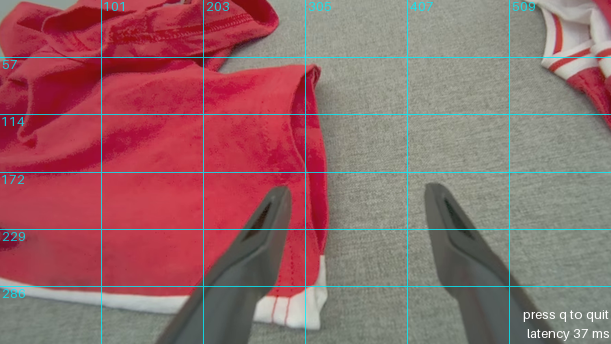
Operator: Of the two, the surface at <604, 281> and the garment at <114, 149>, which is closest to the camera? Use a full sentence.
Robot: From the camera's viewpoint, the closer of the surface at <604, 281> and the garment at <114, 149> is the surface at <604, 281>.
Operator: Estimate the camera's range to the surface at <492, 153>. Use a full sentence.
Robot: Seen from the camera, the surface at <492, 153> lies at a depth of 13.8 centimetres.
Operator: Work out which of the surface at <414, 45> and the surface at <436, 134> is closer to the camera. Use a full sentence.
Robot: Of the surface at <414, 45> and the surface at <436, 134>, the lower depth value goes to the surface at <436, 134>.
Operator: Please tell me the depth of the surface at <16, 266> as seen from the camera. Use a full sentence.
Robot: The distance from the camera to the surface at <16, 266> is 17.0 centimetres.
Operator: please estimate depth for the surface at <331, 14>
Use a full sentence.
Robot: In this image, the depth of the surface at <331, 14> is roughly 25.9 centimetres.
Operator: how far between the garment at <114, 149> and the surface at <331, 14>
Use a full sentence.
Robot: A string stretched from the garment at <114, 149> to the surface at <331, 14> would measure 17.9 centimetres.
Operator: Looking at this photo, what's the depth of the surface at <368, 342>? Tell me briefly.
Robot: The surface at <368, 342> sits 11.2 centimetres from the camera.
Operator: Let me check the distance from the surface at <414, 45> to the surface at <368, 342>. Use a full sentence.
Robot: The actual distance between the surface at <414, 45> and the surface at <368, 342> is close to 16.9 centimetres.
